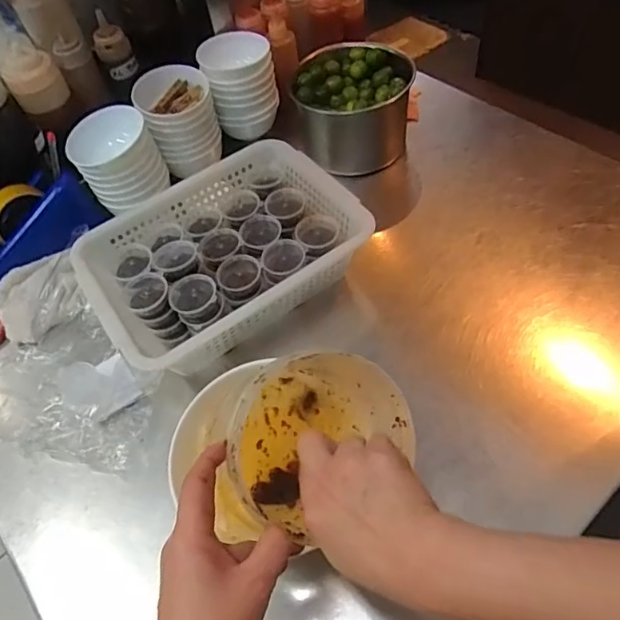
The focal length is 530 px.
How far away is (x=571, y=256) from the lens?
2.164 ft

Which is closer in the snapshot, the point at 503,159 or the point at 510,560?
the point at 510,560

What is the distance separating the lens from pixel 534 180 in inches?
29.18

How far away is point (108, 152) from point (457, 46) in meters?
2.102

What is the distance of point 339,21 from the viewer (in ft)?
2.785

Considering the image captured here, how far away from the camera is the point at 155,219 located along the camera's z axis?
688 millimetres

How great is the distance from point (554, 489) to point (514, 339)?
16.7 centimetres

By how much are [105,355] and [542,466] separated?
514mm

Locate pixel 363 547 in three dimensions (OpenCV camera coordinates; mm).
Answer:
(31, 138, 310)

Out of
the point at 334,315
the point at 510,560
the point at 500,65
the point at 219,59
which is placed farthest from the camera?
the point at 500,65

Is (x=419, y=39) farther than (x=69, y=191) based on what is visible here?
Yes

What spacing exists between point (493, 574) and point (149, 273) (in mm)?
467

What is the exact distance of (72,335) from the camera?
0.664 metres

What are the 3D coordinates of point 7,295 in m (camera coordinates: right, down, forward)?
(-0.392, -0.019, 0.691)

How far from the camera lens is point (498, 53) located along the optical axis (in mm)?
2170

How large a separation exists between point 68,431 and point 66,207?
1.040ft

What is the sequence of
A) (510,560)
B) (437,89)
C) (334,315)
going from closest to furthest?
(510,560)
(334,315)
(437,89)

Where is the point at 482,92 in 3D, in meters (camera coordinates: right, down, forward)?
(0.738, -0.929, 2.271)

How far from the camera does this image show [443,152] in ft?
2.613

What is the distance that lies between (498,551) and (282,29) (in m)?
0.776

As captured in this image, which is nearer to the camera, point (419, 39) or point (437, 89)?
point (437, 89)

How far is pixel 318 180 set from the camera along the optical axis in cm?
68.3

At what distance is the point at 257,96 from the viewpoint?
31.63 inches
